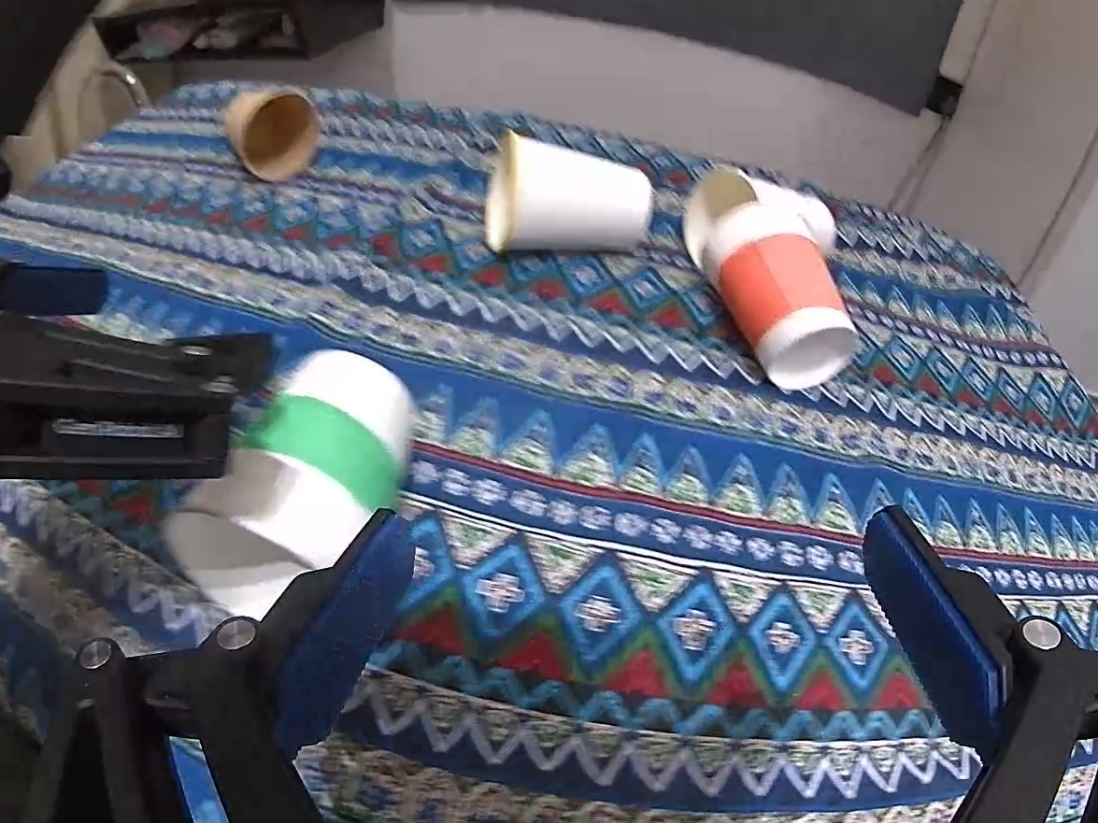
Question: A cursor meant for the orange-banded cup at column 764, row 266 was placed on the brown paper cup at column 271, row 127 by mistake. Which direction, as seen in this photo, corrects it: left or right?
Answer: Right.

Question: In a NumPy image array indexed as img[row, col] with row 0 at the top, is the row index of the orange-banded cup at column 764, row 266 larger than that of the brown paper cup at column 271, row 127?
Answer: Yes.

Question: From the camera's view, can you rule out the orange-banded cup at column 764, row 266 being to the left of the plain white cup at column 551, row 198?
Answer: Yes.

